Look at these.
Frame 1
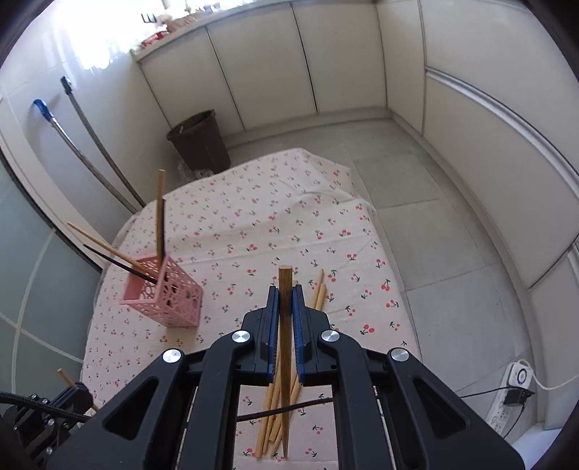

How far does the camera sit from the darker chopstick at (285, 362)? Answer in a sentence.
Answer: The camera depth at the darker chopstick at (285, 362) is 5.0 in.
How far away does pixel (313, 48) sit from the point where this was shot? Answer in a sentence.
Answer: Pixel (313, 48) has a depth from the camera of 29.8 in.
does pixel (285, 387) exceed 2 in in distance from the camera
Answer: Yes
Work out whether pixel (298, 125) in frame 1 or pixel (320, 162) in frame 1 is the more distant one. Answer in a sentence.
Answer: Between pixel (298, 125) in frame 1 and pixel (320, 162) in frame 1, the greater distance from the camera belongs to pixel (298, 125) in frame 1.
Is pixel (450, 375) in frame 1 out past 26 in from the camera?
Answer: No
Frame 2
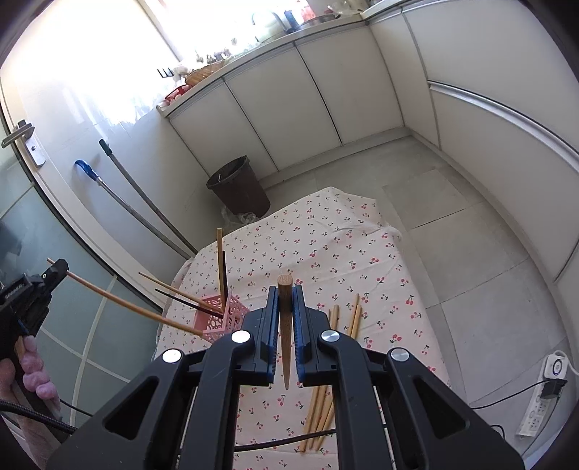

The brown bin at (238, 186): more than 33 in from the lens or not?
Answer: Yes
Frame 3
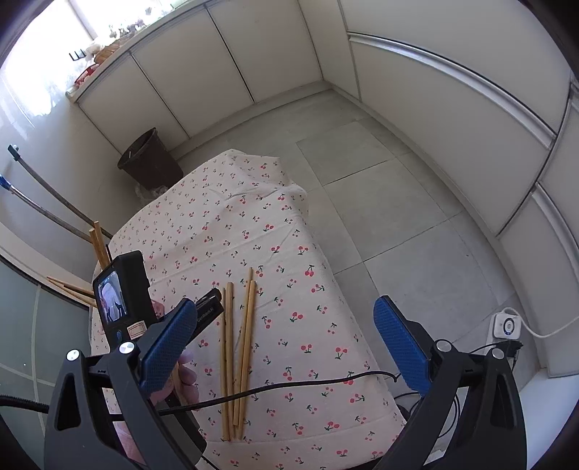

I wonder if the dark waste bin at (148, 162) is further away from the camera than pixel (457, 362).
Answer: Yes
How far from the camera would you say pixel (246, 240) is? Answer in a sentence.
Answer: Pixel (246, 240) is at a depth of 14.5 in.
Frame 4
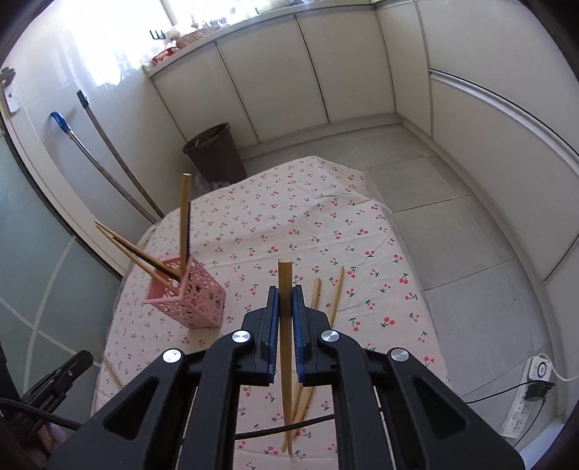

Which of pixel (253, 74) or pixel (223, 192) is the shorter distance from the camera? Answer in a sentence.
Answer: Between pixel (253, 74) and pixel (223, 192), the one closer to the camera is pixel (223, 192).
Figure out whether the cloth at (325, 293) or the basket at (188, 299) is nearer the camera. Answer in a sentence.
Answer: From the camera's viewpoint, the closer of the basket at (188, 299) and the cloth at (325, 293) is the basket.
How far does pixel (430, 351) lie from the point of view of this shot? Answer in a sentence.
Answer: By my estimate, pixel (430, 351) is 7.7 in from the camera.
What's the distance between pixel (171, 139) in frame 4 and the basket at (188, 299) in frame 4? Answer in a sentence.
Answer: The straight-line distance between pixel (171, 139) in frame 4 and the basket at (188, 299) in frame 4 is 42.2 in.
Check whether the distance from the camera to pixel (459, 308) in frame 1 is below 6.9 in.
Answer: No
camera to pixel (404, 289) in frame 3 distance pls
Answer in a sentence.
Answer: Pixel (404, 289) in frame 3 appears at a camera distance of 19.0 in.
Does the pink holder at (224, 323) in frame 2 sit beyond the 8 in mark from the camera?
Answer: Yes
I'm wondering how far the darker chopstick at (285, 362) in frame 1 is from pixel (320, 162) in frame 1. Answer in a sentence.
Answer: The actual distance between pixel (320, 162) in frame 1 and the darker chopstick at (285, 362) in frame 1 is close to 17.7 in.
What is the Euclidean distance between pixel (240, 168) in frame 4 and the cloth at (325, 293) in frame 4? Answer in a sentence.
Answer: The distance of pixel (240, 168) in frame 4 from the cloth at (325, 293) in frame 4 is about 36.6 in.
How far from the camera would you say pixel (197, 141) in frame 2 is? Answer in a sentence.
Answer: The estimated depth of pixel (197, 141) in frame 2 from the camera is 44.4 in.
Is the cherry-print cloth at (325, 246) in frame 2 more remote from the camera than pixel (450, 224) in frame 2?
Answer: No
